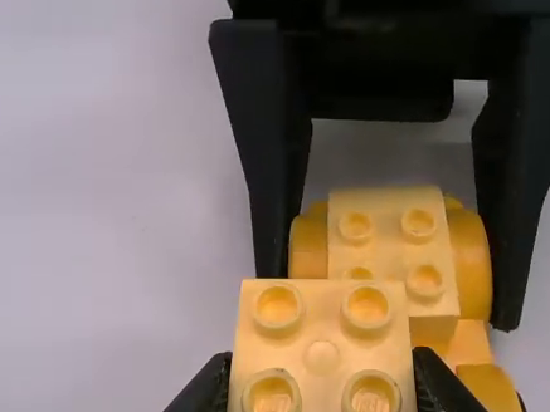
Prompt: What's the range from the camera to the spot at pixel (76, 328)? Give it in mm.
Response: about 171 mm

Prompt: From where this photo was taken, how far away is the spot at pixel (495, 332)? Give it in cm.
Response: about 14.4 cm

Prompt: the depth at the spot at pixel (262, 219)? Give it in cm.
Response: about 13.7 cm

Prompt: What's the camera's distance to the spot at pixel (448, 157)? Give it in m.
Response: about 0.183 m

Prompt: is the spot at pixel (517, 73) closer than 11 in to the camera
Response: yes

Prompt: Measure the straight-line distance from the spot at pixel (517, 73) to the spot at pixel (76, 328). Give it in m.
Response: about 0.156 m

